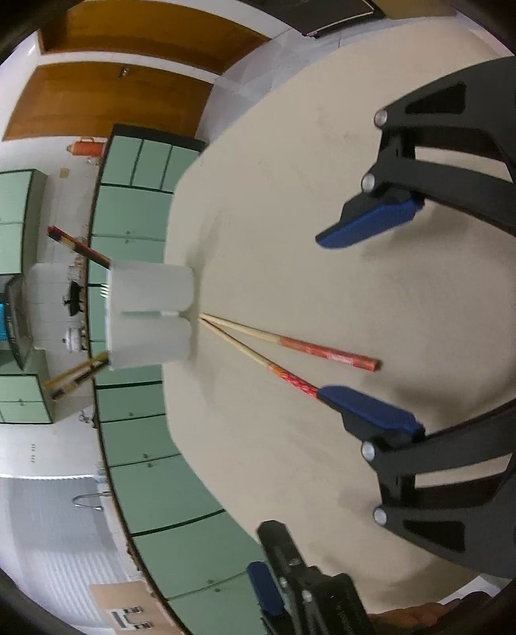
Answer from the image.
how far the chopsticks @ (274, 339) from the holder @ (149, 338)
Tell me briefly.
Somewhere around 199 mm.
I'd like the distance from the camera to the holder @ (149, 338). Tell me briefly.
Depth: 308 mm.
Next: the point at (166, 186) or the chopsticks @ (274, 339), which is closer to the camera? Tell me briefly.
The chopsticks @ (274, 339) is nearer the lens.
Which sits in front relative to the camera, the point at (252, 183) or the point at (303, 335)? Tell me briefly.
That's the point at (303, 335).
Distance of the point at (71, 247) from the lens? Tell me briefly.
216 mm or so.
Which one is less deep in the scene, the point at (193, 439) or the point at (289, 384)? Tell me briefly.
The point at (289, 384), I think.
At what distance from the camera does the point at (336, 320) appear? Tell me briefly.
Around 151 mm.
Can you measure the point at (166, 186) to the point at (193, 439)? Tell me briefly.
Straight line: 1699 mm.
